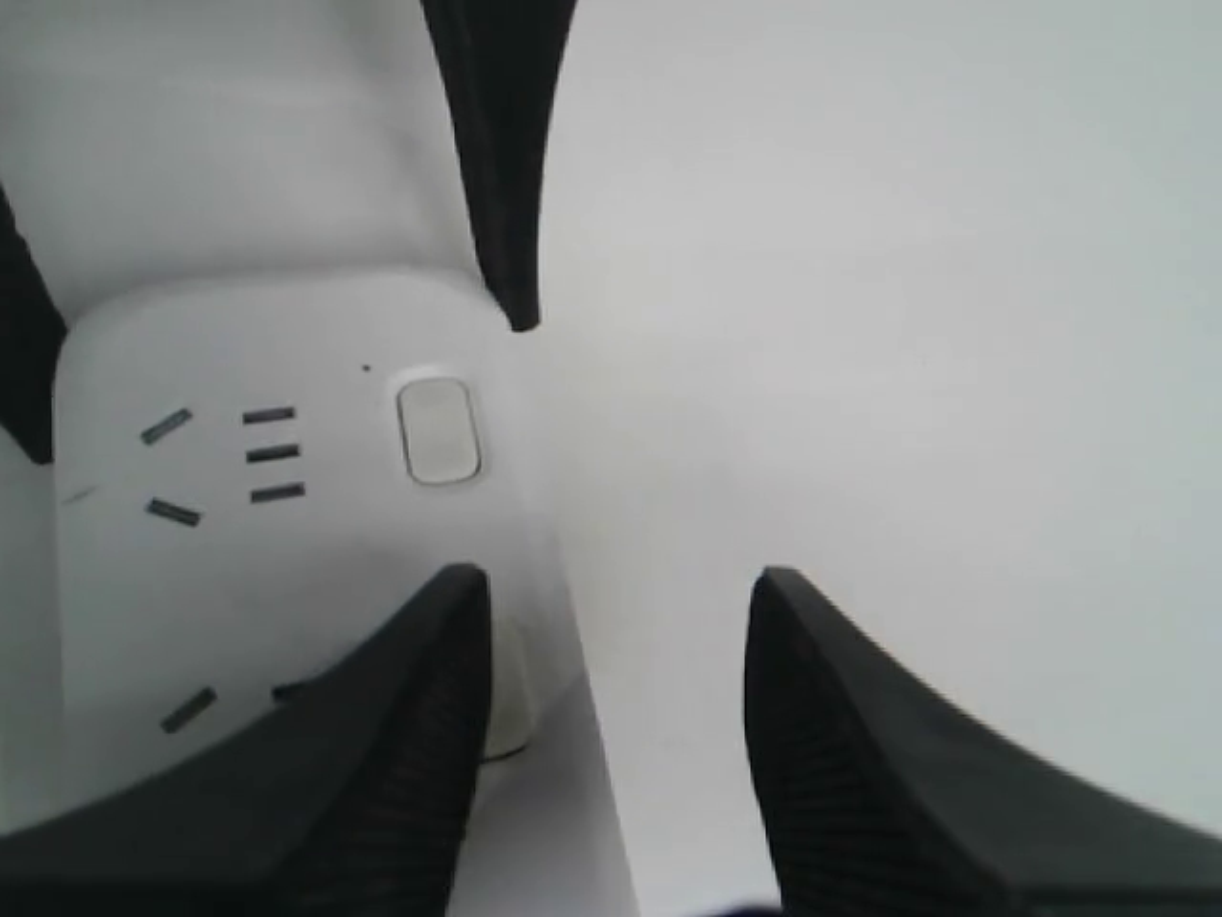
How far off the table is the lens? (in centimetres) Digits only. 17.3
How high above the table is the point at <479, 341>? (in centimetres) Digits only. 2.7
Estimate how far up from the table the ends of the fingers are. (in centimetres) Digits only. 5.2
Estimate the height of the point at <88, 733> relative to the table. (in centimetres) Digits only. 2.8
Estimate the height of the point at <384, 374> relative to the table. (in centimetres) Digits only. 2.8
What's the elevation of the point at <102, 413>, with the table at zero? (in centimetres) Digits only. 2.8
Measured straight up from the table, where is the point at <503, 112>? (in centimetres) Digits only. 6.0
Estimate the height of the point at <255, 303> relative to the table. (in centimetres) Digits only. 2.7
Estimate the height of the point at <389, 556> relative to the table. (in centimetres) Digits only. 2.7
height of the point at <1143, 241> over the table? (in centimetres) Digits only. 0.0
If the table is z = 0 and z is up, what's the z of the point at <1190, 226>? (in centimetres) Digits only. 0.0
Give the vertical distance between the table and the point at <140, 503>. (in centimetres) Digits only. 2.8
